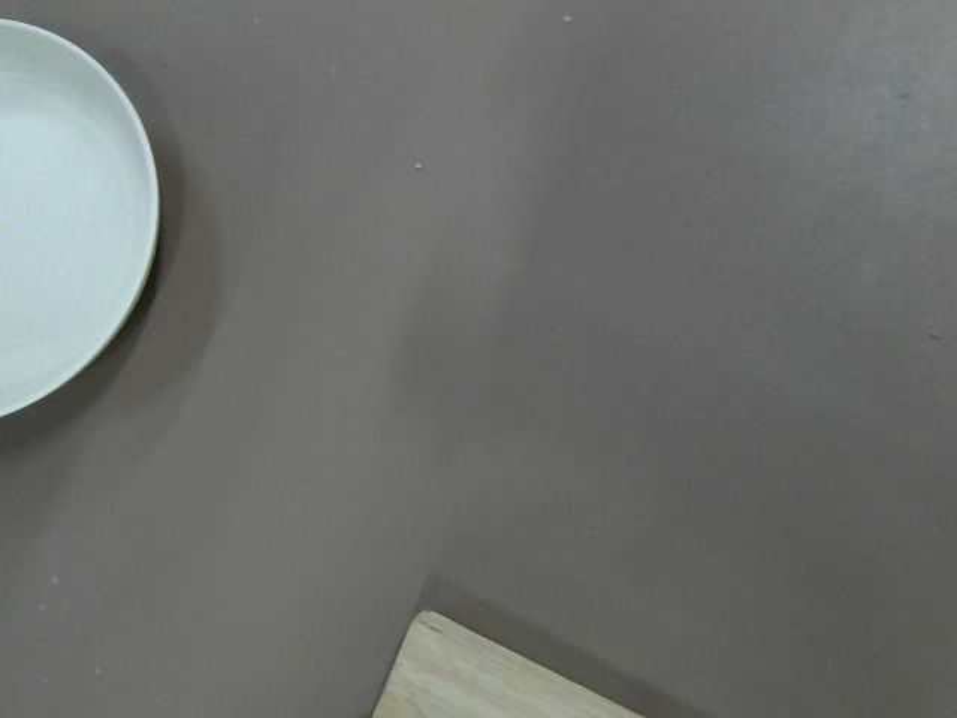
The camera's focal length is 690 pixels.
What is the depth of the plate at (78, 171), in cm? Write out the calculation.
Real span ≈ 15.7 cm
Edges: (79, 50), (79, 371)
Apparent span = 371 - 50 = 321 px
Depth = focal length * real span / apparent span = 690 * 15.7 / 321 = 33.7 cm
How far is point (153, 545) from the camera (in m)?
0.321
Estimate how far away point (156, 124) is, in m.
0.351
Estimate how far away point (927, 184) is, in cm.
27.5
